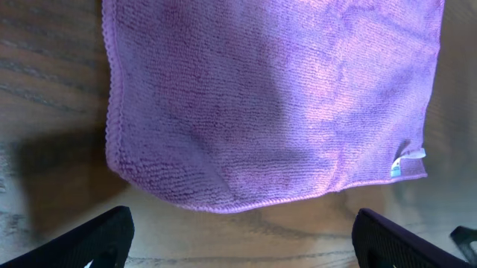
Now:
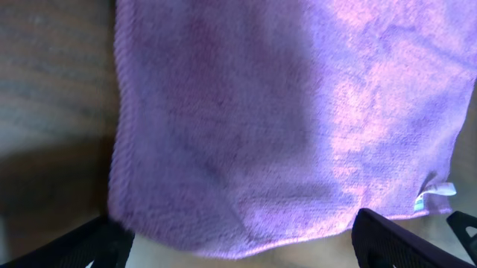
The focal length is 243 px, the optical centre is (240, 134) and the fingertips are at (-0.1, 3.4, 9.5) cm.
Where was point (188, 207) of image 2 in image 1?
[175, 163]
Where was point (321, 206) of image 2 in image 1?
[299, 168]
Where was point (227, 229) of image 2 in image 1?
[212, 185]
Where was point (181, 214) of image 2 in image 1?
[169, 167]
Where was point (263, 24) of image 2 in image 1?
[231, 8]
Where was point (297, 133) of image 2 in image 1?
[270, 103]
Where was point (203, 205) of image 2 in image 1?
[189, 164]
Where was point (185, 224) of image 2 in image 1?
[173, 176]
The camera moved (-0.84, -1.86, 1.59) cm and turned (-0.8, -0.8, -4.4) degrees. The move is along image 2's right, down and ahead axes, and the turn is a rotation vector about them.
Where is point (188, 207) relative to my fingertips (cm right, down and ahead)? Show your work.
Match in image 1: (175, 163)
Lens distortion: small
Corrected for the turn = (175, 163) rotated by (0.8, 0.8, 4.4) degrees = (177, 155)
Disparity in y = 155 - 207 = -52 px
Pixels from centre = 155 - 134 = 21 px
Depth = (focal length * move down - pixels from centre * move ahead) / disparity = (243 * (-1.86) - 21 * 1.59) / (-52) = (-451.98 - 33.39) / (-52) = -485.37 / (-52) = 9.3 cm
Right of the camera = (x - centre x) * depth / focal length = (188 - 240) * 9.3 / 243 = -2.0 cm
Down from the camera = (y - centre y) * depth / focal length = (207 - 134) * 9.3 / 243 = 2.8 cm
Offset = (right, down, depth) - fingertips = (-2.0, 2.8, 9.3) - (-0.1, 3.4, 9.5) = (-1.9, -0.6, -0.2) cm
Between the fingers? yes
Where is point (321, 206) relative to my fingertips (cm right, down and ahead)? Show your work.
Match in image 1: (299, 168)
Lens distortion: small
Corrected for the turn = (299, 168) rotated by (0.8, 0.8, 4.4) degrees = (300, 169)
Disparity in y = 169 - 206 = -37 px
Pixels from centre = 169 - 134 = 35 px
Depth = (focal length * move down - pixels from centre * move ahead) / disparity = (243 * (-1.86) - 35 * 1.59) / (-37) = (-451.98 - 55.65) / (-37) = -507.63 / (-37) = 13.7 cm
Right of the camera = (x - centre x) * depth / focal length = (321 - 240) * 13.7 / 243 = 4.6 cm
Down from the camera = (y - centre y) * depth / focal length = (206 - 134) * 13.7 / 243 = 4.1 cm
Offset = (right, down, depth) - fingertips = (4.6, 4.1, 13.7) - (-0.1, 3.4, 9.5) = (4.7, 0.7, 4.2) cm
Between the fingers? no
